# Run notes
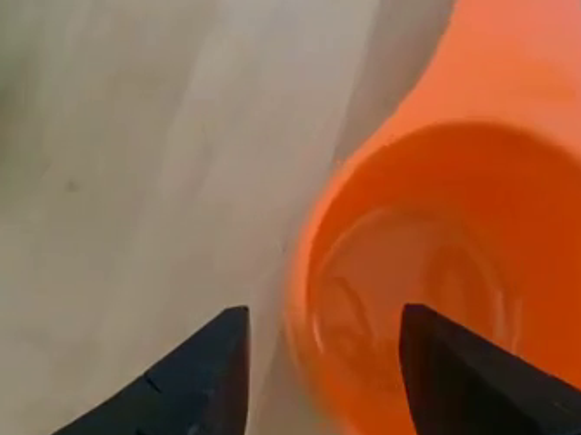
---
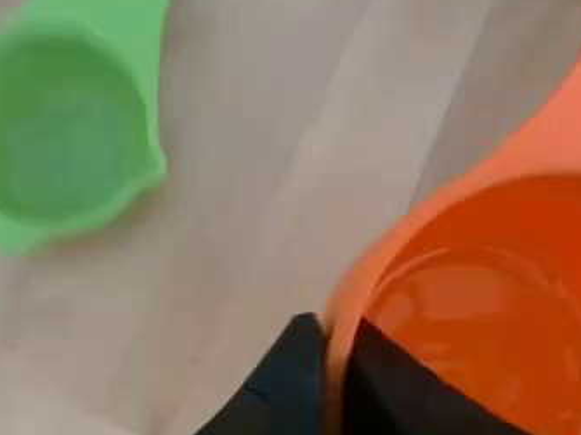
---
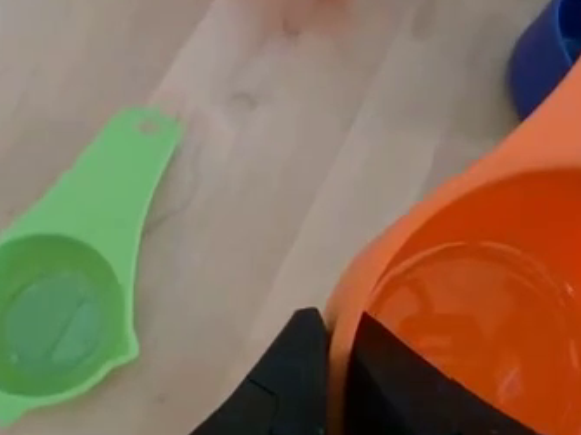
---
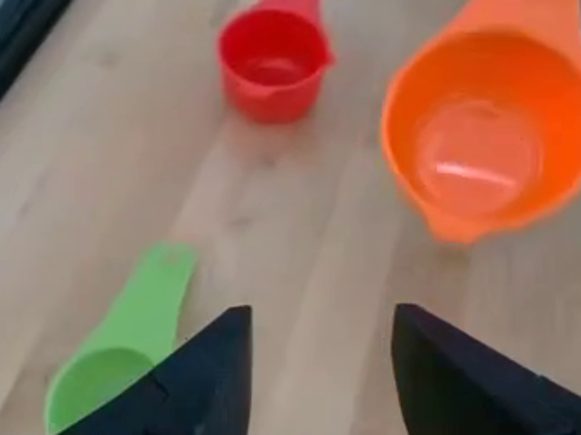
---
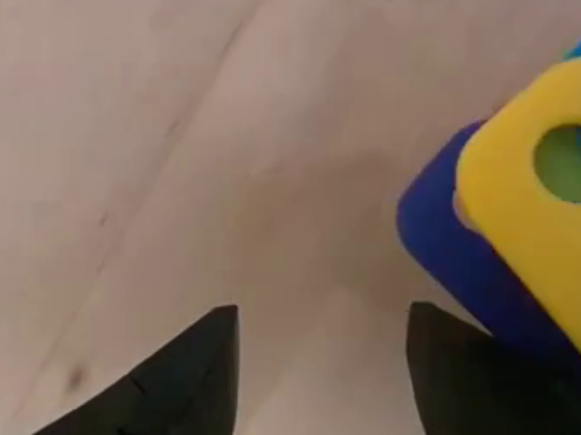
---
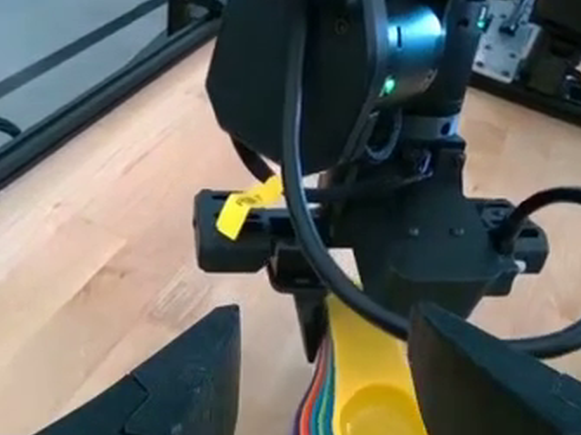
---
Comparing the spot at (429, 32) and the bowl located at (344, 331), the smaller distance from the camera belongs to the spot at (429, 32).
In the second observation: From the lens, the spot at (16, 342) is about 18.8 cm away.
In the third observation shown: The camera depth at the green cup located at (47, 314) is 22.8 cm.
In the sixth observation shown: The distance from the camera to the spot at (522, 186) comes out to 54.5 cm.
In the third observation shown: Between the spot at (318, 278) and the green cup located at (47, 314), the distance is 11.9 cm.
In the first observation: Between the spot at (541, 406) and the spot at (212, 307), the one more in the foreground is the spot at (541, 406).
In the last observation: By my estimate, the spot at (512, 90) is 65.4 cm from the camera.
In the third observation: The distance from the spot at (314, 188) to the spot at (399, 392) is 20.9 cm.
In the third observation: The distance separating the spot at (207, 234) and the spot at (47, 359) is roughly 8.5 cm.
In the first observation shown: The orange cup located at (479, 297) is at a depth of 15.0 cm.
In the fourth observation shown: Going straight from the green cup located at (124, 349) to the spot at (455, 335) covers 23.5 cm.
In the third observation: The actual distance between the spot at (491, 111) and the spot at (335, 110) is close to 8.9 cm.
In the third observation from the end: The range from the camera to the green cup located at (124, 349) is 28.9 cm.
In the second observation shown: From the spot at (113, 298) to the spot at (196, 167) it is 5.6 cm.
